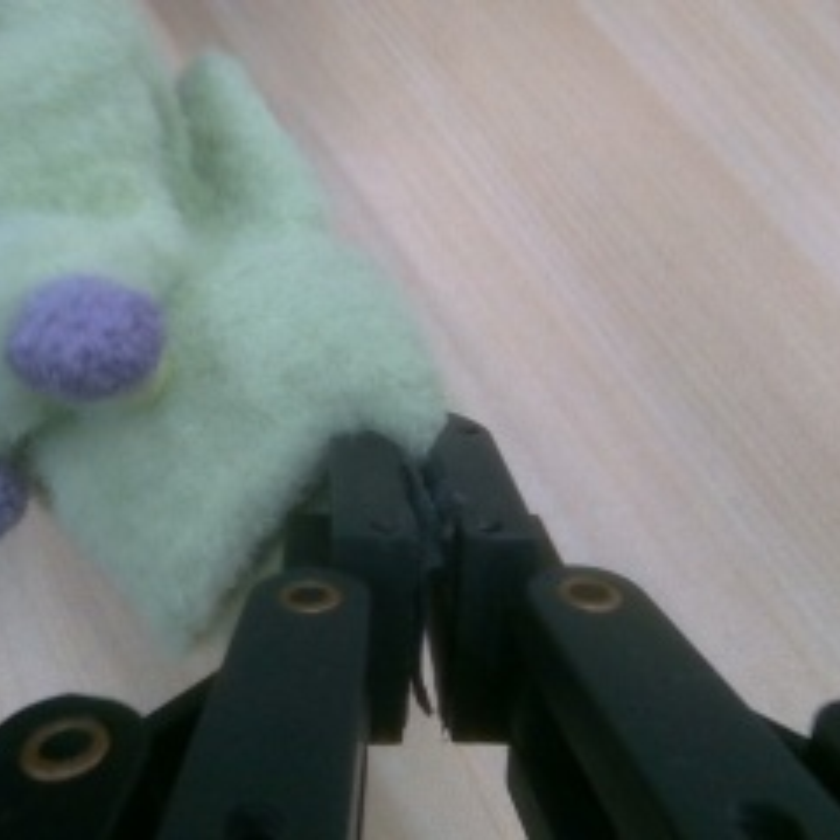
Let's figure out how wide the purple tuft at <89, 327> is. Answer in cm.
1.8 cm

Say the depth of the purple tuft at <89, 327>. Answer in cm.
9.2 cm

